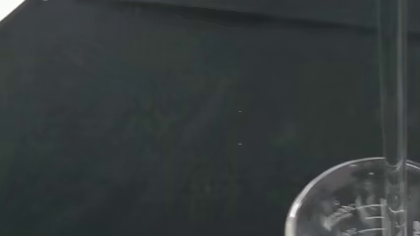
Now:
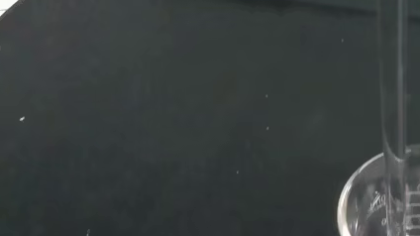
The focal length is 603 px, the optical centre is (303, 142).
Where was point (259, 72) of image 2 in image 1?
[233, 88]
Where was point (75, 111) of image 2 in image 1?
[50, 131]
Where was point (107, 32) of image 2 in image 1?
[84, 51]
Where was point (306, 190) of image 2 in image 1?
[276, 206]
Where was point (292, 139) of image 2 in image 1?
[264, 154]
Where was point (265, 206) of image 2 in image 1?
[235, 223]
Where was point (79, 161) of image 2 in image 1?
[51, 181]
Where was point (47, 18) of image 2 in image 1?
[25, 39]
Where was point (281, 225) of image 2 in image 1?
out of view
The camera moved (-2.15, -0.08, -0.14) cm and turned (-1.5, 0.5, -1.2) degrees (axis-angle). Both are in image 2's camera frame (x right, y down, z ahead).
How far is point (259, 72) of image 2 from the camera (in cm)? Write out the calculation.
In image 1: (233, 88)
Lens distortion: small
With the camera's turn undone = (233, 88) rotated by (1.5, -0.5, 1.2) degrees = (229, 70)
Shift in x = 229 - 259 = -30 px
Pixels from centre = 229 - 303 = -74 px
Depth = (focal length * move right - pixels from centre * move ahead) / shift = (603 * (-2.15) - (-74) * (-0.14)) / (-30) = (-1296.45 - 10.36) / (-30) = -1306.81 / (-30) = 43.6 cm
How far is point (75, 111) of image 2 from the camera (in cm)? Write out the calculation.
In image 1: (50, 131)
Lens distortion: small
With the camera's turn undone = (50, 131) rotated by (1.5, -0.5, 1.2) degrees = (44, 110)
Shift in x = 44 - 75 = -31 px
Pixels from centre = 44 - 303 = -259 px
Depth = (focal length * move right - pixels from centre * move ahead) / shift = (603 * (-2.15) - (-259) * (-0.14)) / (-31) = (-1296.45 - 36.26) / (-31) = -1332.71 / (-31) = 43.0 cm
